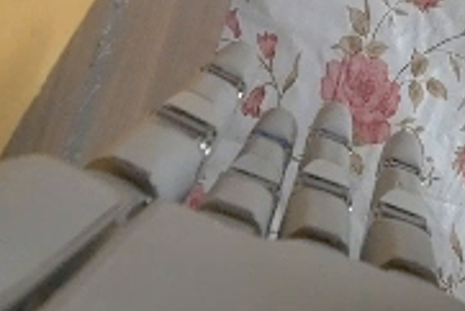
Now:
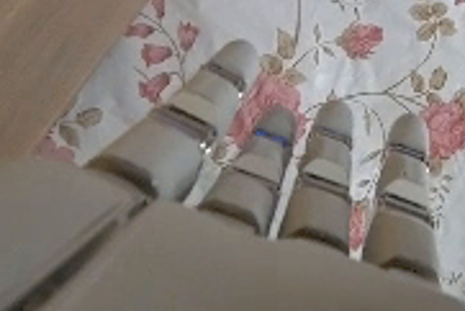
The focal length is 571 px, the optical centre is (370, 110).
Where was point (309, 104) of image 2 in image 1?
[397, 69]
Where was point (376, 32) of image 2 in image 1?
out of view
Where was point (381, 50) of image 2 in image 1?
out of view
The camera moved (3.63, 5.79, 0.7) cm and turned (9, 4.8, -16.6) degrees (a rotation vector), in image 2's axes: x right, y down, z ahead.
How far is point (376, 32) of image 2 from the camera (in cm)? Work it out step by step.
Same point in image 1: out of view, so can't triangulate
Estimated depth ≈ 57.8 cm
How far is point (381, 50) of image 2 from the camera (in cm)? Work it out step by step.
Same point in image 1: out of view, so can't triangulate
Estimated depth ≈ 57.8 cm
